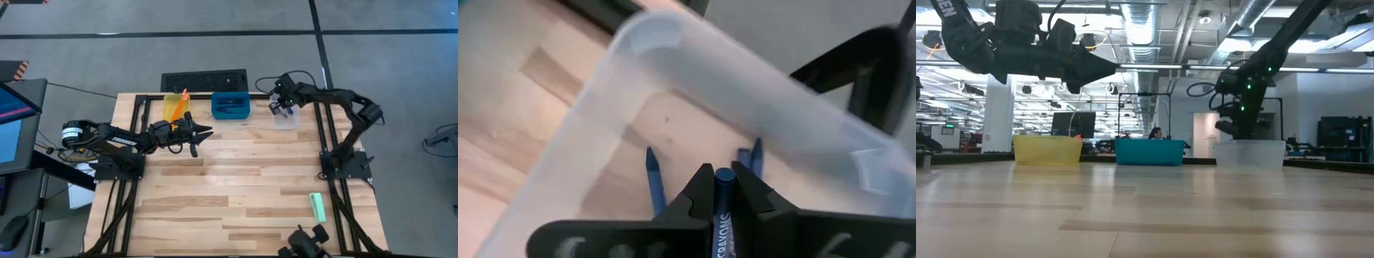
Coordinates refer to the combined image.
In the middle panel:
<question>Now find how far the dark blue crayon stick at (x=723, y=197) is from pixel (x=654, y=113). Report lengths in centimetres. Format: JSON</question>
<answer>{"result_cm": 7.6}</answer>
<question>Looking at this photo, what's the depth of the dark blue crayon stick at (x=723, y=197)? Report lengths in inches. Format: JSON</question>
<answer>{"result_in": 3.6}</answer>
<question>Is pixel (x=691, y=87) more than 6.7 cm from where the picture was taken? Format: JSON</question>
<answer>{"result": true}</answer>
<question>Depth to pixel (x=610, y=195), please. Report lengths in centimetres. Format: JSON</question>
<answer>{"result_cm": 13.8}</answer>
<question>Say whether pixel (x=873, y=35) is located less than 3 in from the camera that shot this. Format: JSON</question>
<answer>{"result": false}</answer>
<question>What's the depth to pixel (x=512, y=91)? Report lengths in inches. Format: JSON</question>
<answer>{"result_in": 5.4}</answer>
